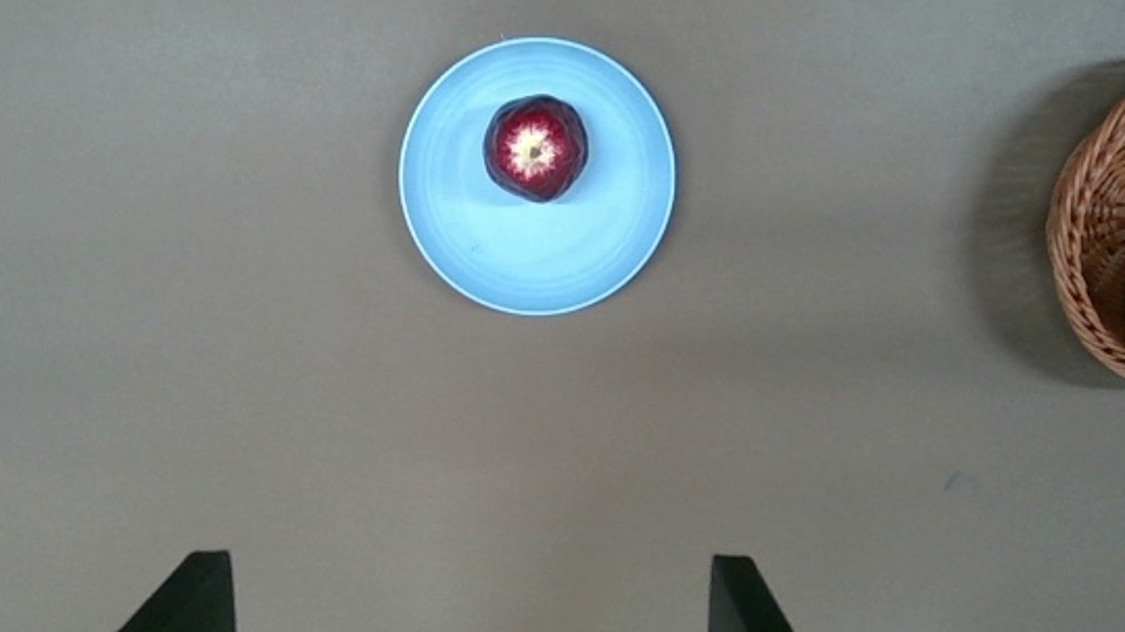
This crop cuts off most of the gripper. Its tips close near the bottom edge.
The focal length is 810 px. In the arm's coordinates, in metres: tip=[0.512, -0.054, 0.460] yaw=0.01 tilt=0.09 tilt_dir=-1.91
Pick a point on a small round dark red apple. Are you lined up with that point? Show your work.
Small round dark red apple: at (537, 147)
Going straight down, the gripper lands at: (527, 274)
Error right in the image ≈ 0.010 m
Error up in the image ≈ 0.094 m
Image right, in the arm's axes = (cos(yaw), sin(yaw)) = (cos(0.01), sin(0.01)) = (1.000, 0.010)
Image up, in the arm's axes = (-sin(yaw), cos(yaw)) = (-0.010, 1.000)
Move = error right * image right + error up * image up = 0.010 * (1.000, 0.010) + 0.094 * (-0.010, 1.000) = (0.009, 0.094) m
New position = tip + move = (0.512, -0.054) + (0.009, 0.094) = (0.521, 0.040) m
Distance to move = sqrt(0.009^2 + 0.094^2) = 0.094 m
Lined up (within 0.02 m)? 0.094 >= 0.02, so no
